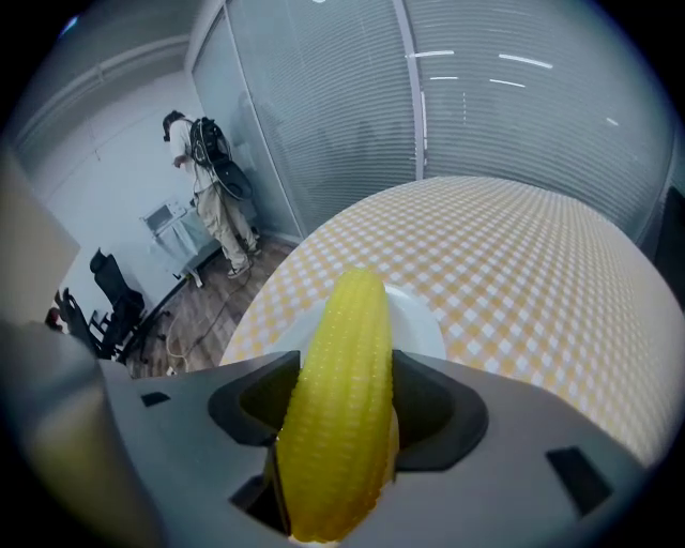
Weighing pixel x=203, y=305 against pixel x=294, y=332 for camera distance, the nearer is pixel x=294, y=332.
From where the picture was taken, pixel x=341, y=264 is about 20.0 cm away.
Pixel x=215, y=293 lies at roughly 143.4 cm from the camera.
Along the optical axis, pixel x=215, y=318 is offset behind pixel x=280, y=160 by 17.3 cm.
In this image, the depth of pixel x=284, y=214 is roughly 152.9 cm.
The Euclidean distance from pixel x=203, y=305 to pixel x=341, y=264 measures 186.7 cm.
Going straight from pixel x=215, y=293 to pixel x=284, y=214 covers 110.3 cm.
